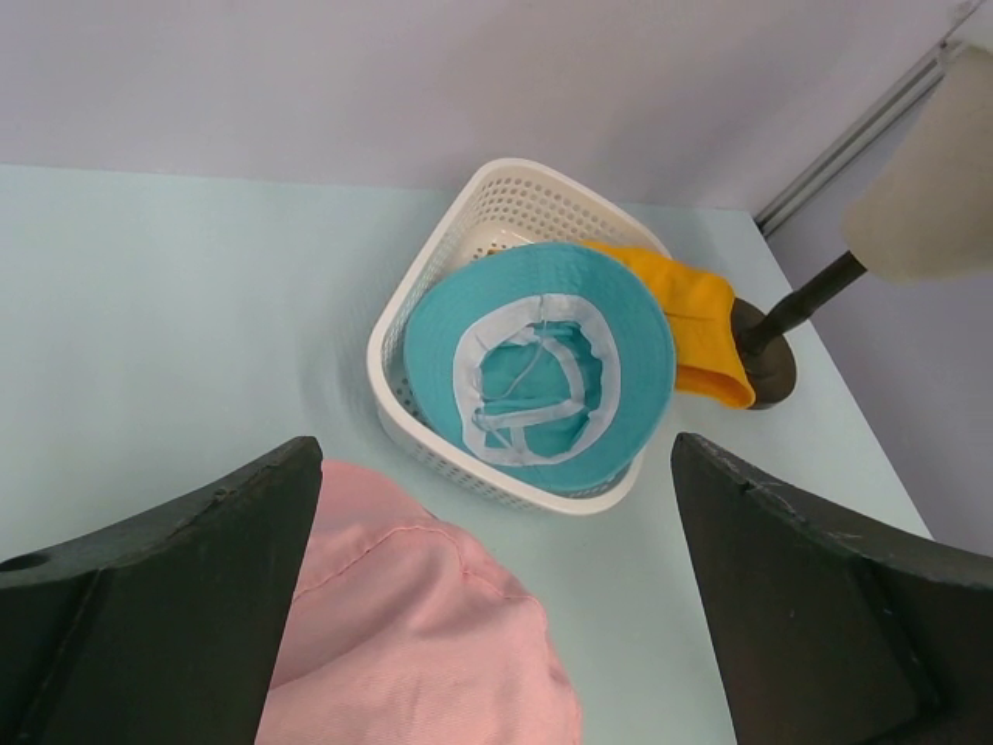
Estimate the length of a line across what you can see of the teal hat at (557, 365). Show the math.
Real size ≈ 23.2 cm
Edges: (425, 295), (658, 419)
Size in the image = √((658 - 425)² + (419 - 295)²) = 264 px
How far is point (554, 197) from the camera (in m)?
0.653
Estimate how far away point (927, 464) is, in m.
0.769
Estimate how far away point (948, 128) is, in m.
0.459
